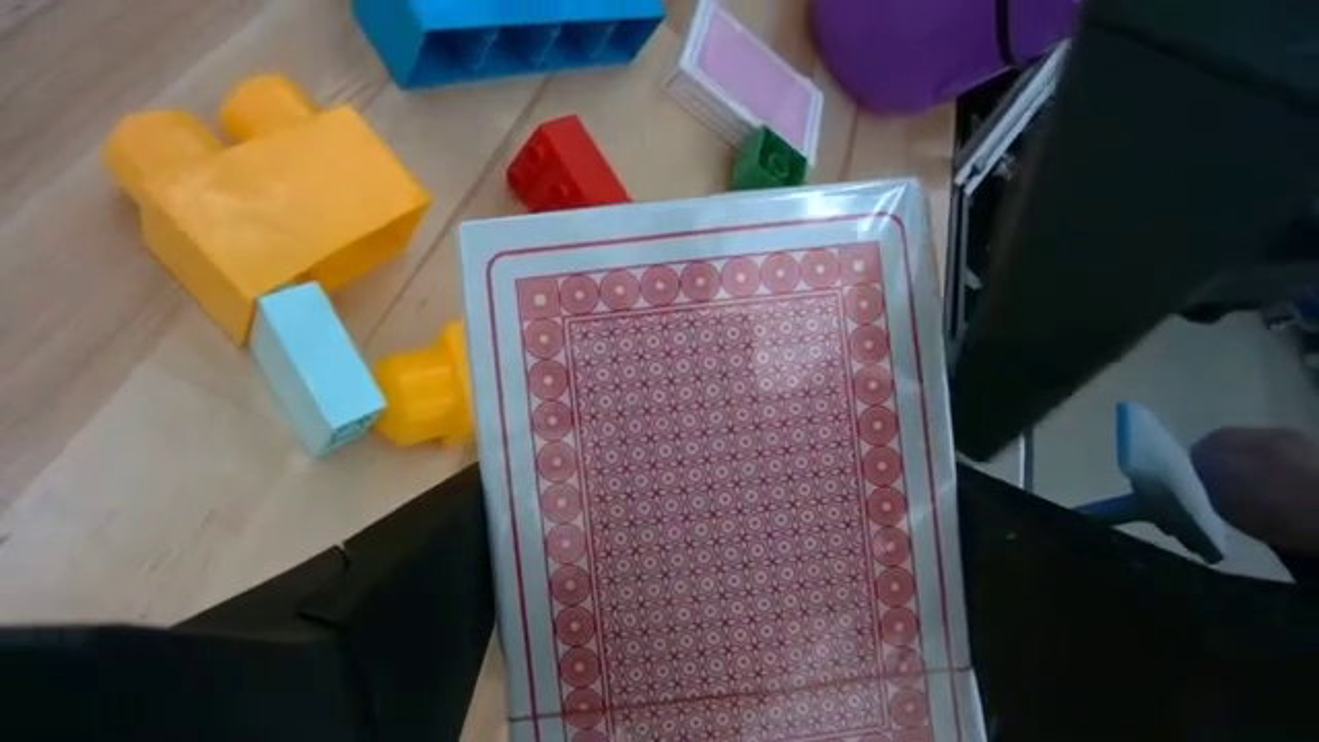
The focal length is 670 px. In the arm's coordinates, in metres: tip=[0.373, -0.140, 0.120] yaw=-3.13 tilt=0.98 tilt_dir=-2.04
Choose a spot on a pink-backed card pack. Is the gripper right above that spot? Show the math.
Pink-backed card pack: pixel (707, 341)
Going straight down, the gripper lands at: (725, 493)
Error right in the image ~ -0.015 m
Error up in the image ~ 0.016 m
Image right, in the arm's axes = (cos(yaw), sin(yaw)) = (cos(-3.13), sin(-3.13)) = (-1.000, -0.012)
Image up, in the arm's axes = (-sin(yaw), cos(yaw)) = (0.012, -1.000)
Move = error right * image right + error up * image up = -0.015 * (-1.000, -0.012) + 0.016 * (0.012, -1.000) = (0.015, -0.016) m
New position = tip + move = (0.373, -0.140) + (0.015, -0.016) = (0.388, -0.156) m
Distance to move = sqrt(0.015**2 + (-0.016)**2) = 0.022 m
Lined up (within 0.02 m)? 0.022 >= 0.02, so no
